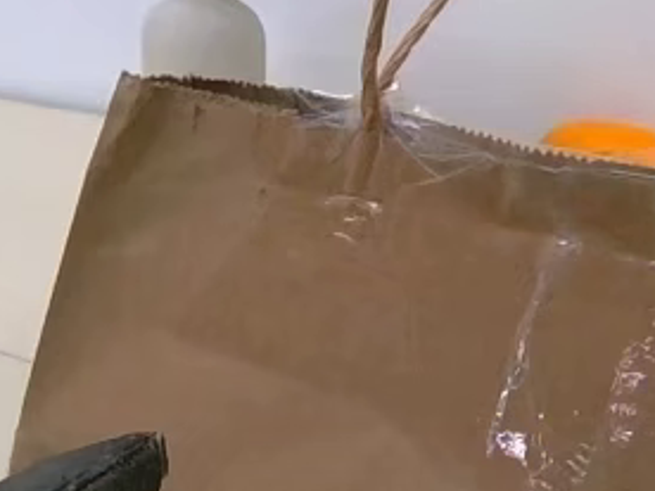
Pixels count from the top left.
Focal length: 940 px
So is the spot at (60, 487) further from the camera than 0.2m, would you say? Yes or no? No.
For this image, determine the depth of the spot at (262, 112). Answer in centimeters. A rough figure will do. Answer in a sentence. The range from the camera to the spot at (262, 112) is 23cm.
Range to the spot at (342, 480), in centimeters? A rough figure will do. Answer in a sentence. The distance between the lens and the spot at (342, 480) is 20cm.
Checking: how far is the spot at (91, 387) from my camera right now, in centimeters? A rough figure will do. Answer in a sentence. Measured from the camera, the spot at (91, 387) is 23cm away.
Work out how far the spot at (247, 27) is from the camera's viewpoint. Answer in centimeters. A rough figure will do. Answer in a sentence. In camera coordinates, the spot at (247, 27) has a depth of 62cm.
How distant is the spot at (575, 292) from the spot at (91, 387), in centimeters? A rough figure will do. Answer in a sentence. The real-world distance between the spot at (91, 387) and the spot at (575, 292) is approximately 12cm.
